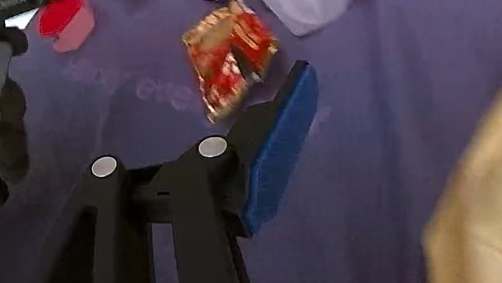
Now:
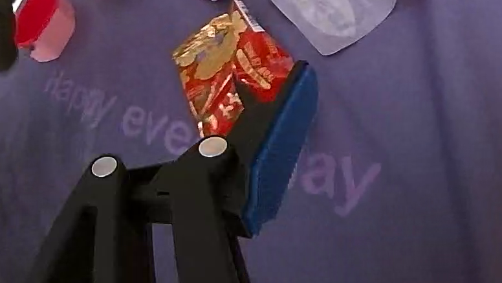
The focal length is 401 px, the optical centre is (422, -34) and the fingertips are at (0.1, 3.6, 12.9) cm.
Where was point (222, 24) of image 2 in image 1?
[223, 15]
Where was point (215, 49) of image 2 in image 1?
[216, 30]
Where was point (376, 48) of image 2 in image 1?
[335, 32]
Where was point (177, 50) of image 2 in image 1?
[185, 33]
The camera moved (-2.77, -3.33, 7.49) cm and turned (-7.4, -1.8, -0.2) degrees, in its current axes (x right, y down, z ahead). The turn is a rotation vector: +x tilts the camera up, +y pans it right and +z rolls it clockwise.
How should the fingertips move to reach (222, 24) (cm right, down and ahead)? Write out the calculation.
Match in image 1: (223, 15)
Lens distortion: significant, but it mostly cancels in the depth
Corrected for the turn = (223, 15) rotated by (7.4, 1.8, 0.2) degrees = (240, -38)
Disparity in y = -38 - 24 = -62 px
Pixels from centre = -38 - (-34) = -4 px
Depth = (focal length · move down - pixels from centre · move ahead) / disparity = (401 · (-3.33) - (-4) · 7.49) / (-62) = (-1335.33 - (-29.96)) / (-62) = -1305.37 / (-62) = 21.1 cm
Right of the camera ≈ -11.6 cm
Down from the camera ≈ 3.4 cm
Offset = (right, down, depth) - fingertips = (-11.6, 3.4, 21.1) - (0.1, 3.6, 12.9) = (-11.7, -0.2, 8.2) cm
Between the fingers? no
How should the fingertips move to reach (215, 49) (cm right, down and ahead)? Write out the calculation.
Match in image 1: (216, 30)
Lens distortion: significant, but it mostly cancels in the depth
Corrected for the turn = (216, 30) rotated by (7.4, 1.8, 0.2) degrees = (234, -24)
Disparity in y = -24 - 49 = -73 px
Pixels from centre = -24 - (-34) = 10 px
Depth = (focal length · move down - pixels from centre · move ahead) / disparity = (401 · (-3.33) - 10 · 7.49) / (-73) = (-1335.33 - 74.9) / (-73) = -1410.23 / (-73) = 19.3 cm
Right of the camera ≈ -11.2 cm
Down from the camera ≈ 4.5 cm
Offset = (right, down, depth) - fingertips = (-11.2, 4.5, 19.3) - (0.1, 3.6, 12.9) = (-11.3, 0.9, 6.4) cm
Between the fingers? no
